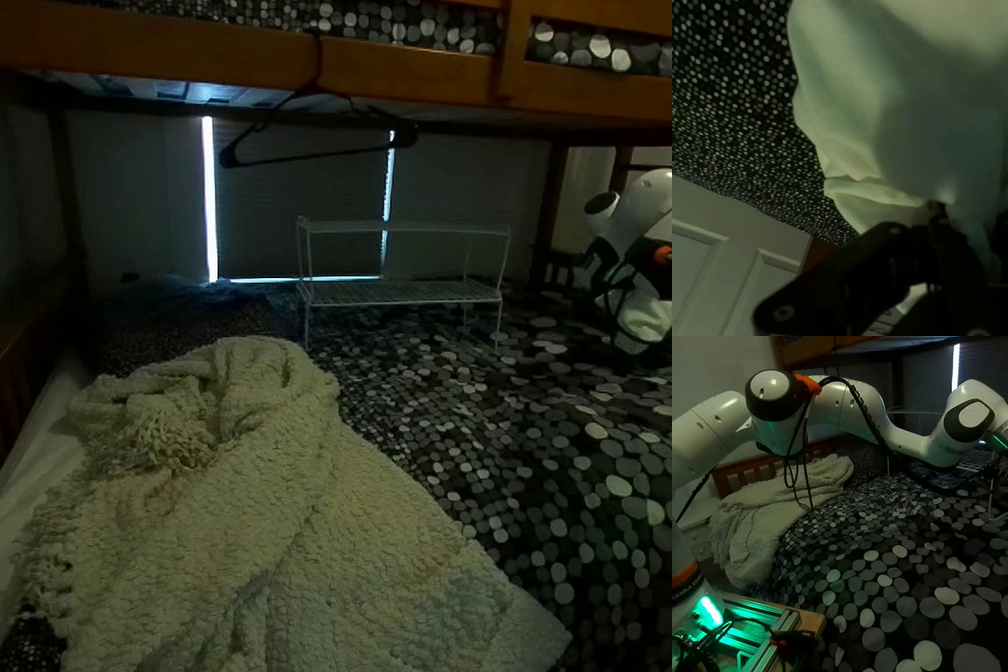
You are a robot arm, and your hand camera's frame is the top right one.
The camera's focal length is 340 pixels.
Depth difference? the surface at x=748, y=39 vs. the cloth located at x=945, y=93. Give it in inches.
6.9 in

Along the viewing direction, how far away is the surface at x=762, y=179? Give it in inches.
17.7 in

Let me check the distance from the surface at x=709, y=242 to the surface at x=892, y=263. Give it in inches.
55.9 in

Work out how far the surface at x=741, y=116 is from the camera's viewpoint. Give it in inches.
14.5 in

